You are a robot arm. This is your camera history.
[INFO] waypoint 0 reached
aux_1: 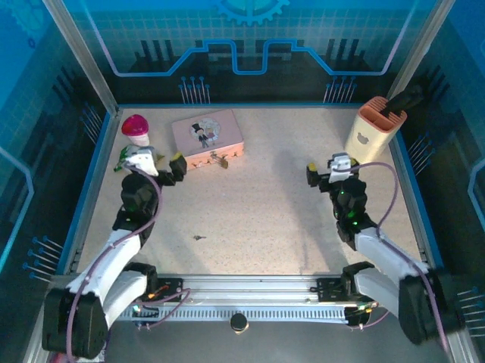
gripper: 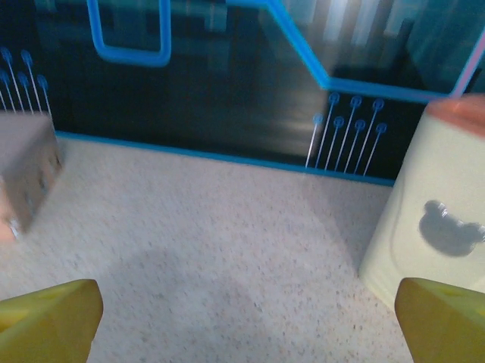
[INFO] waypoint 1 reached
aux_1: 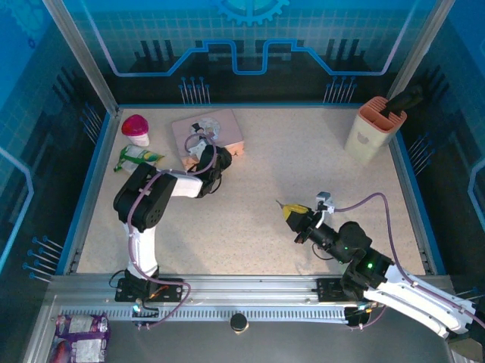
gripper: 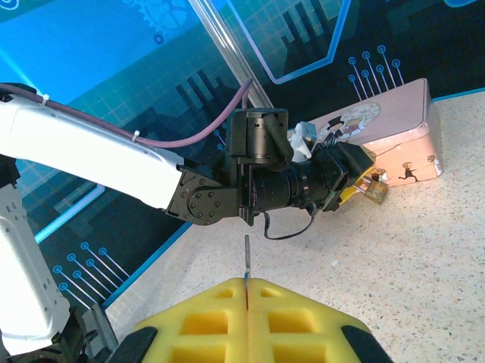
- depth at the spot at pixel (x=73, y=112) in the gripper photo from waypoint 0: 56.3 cm
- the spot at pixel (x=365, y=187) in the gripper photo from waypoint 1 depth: 45.0 cm
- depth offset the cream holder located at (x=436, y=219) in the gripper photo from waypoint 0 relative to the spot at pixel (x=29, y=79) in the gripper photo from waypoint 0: -29.3 cm
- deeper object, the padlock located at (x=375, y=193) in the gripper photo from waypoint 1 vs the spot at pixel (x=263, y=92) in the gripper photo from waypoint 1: The spot at pixel (x=263, y=92) in the gripper photo from waypoint 1
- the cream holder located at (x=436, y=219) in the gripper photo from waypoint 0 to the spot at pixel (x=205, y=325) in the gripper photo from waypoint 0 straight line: 22.3 cm
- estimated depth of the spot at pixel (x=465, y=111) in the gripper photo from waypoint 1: 50.0 cm
